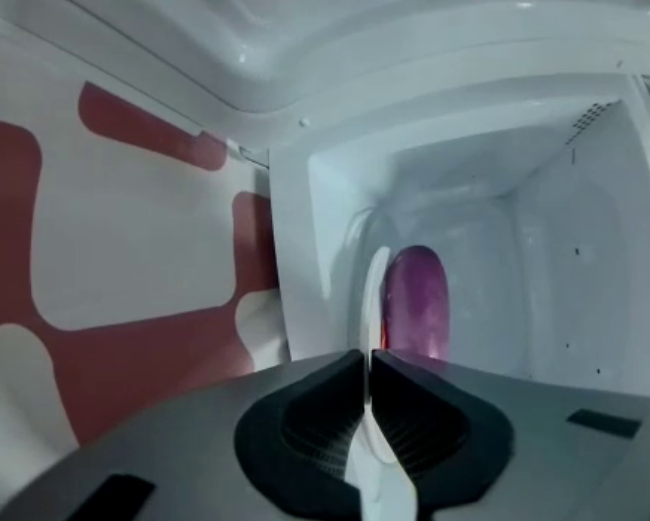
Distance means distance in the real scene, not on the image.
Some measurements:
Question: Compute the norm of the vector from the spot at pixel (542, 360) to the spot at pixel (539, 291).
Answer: 101 mm.

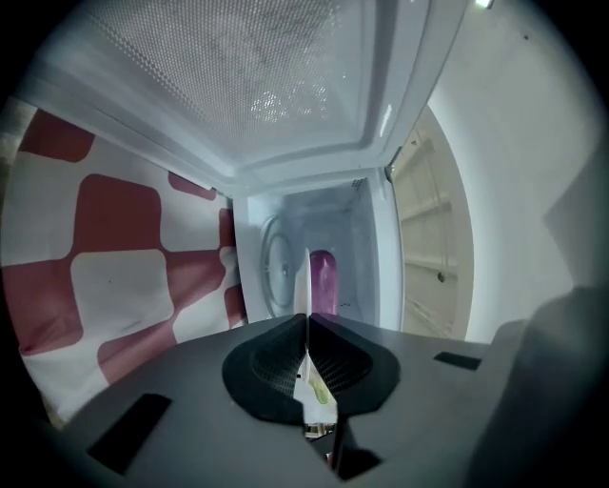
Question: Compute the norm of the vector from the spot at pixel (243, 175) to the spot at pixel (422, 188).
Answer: 4819 mm.

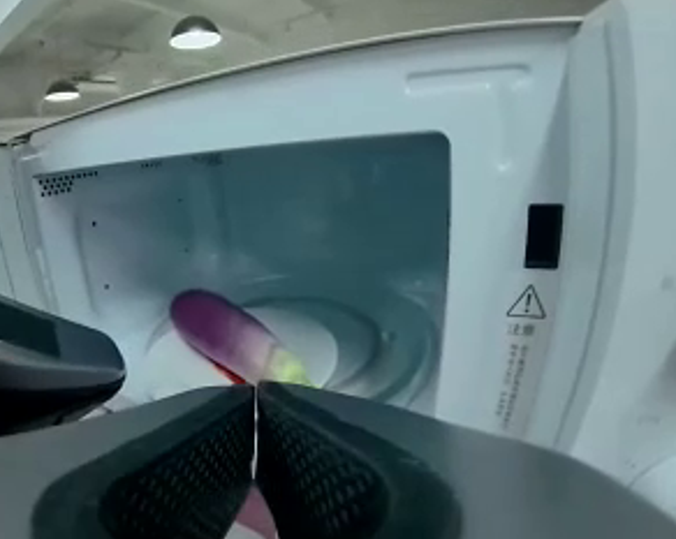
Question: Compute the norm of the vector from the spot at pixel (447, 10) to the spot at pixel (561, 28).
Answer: 6932 mm.

